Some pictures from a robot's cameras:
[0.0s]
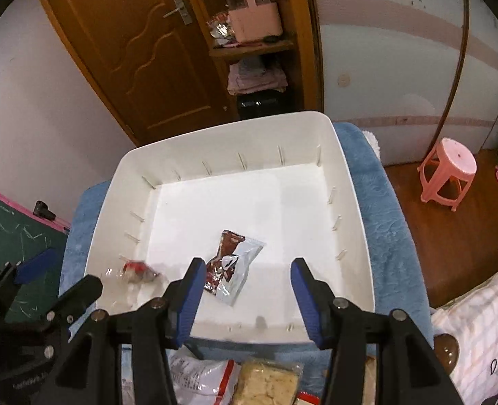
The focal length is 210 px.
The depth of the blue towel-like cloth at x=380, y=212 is 9.4 in.
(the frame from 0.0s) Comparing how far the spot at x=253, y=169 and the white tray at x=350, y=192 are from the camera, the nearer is the white tray at x=350, y=192.
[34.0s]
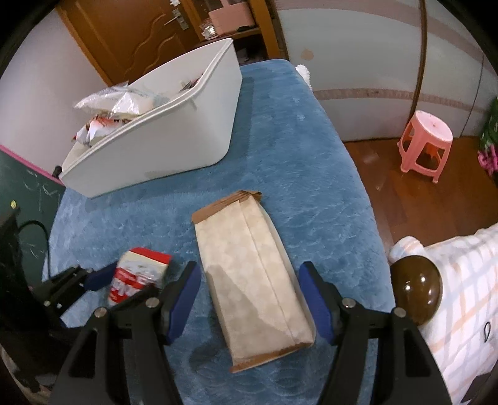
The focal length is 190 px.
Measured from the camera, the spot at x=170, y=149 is 6.5 in away.
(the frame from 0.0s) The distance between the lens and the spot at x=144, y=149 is 11.5 in.
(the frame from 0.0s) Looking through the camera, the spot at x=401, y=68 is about 20.4 in away.
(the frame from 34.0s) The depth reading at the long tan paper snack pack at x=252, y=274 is 4.7 in.
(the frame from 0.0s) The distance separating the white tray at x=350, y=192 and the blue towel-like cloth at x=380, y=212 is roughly 4.1 in.
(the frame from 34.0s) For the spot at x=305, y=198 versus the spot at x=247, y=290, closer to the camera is the spot at x=247, y=290.
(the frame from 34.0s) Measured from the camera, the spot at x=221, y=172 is 7.3 in away.
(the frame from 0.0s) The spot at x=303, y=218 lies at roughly 10.4 in from the camera.
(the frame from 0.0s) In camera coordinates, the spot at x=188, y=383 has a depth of 5.4 in.
